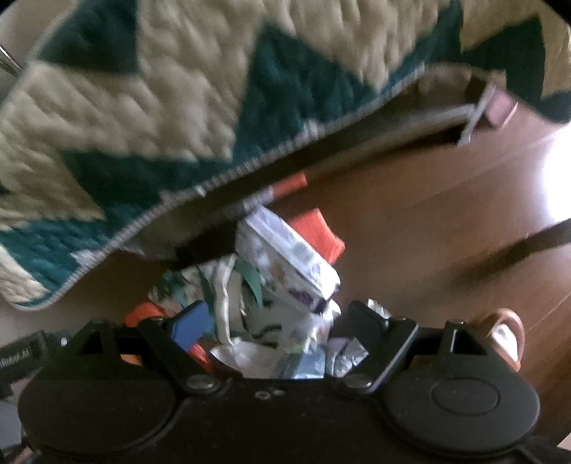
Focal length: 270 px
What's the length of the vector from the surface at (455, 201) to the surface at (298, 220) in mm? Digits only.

255

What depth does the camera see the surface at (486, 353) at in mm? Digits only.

60

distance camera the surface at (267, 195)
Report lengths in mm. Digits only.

346

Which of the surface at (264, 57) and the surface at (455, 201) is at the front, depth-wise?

surface at (264, 57)

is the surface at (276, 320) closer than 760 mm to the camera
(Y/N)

Y.

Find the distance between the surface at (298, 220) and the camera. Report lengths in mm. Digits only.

391

